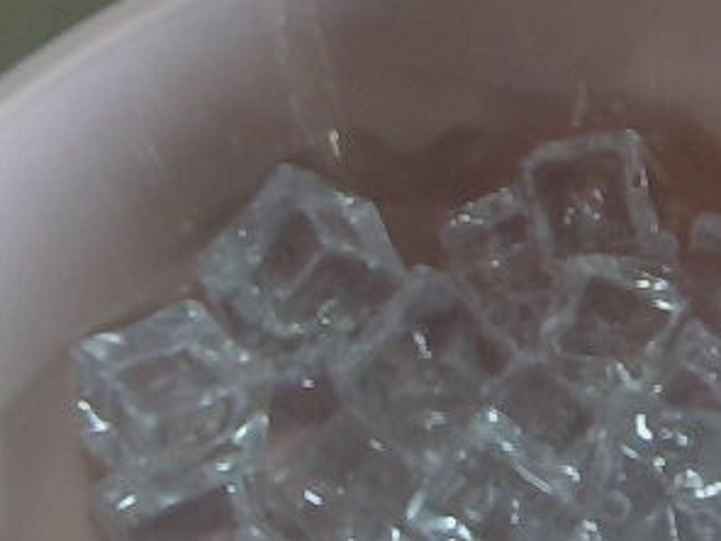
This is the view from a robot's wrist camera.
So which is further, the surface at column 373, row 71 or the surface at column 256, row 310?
the surface at column 256, row 310
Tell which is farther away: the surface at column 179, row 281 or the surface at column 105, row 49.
the surface at column 179, row 281
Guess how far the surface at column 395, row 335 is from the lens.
18.5 centimeters
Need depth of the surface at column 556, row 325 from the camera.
18.4 centimeters
